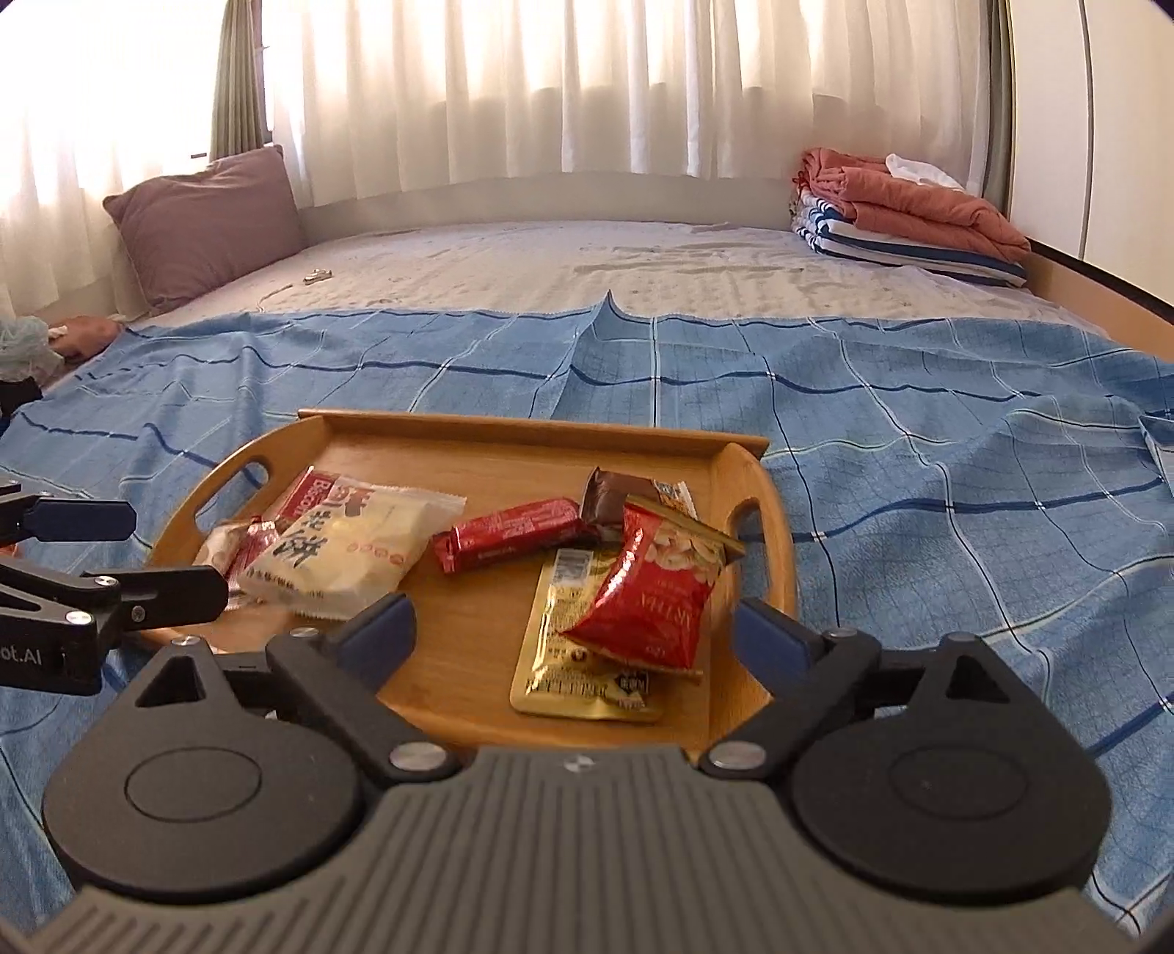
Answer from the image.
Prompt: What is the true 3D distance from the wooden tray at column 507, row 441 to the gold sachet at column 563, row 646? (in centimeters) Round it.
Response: 19

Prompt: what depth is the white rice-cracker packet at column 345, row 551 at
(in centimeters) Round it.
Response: 26

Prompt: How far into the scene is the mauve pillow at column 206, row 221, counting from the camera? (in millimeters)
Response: 1108

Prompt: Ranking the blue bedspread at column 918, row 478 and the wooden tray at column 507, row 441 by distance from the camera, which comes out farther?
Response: wooden tray

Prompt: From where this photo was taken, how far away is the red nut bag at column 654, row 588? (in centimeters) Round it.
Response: 22

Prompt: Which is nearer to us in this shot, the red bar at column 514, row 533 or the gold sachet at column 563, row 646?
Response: gold sachet

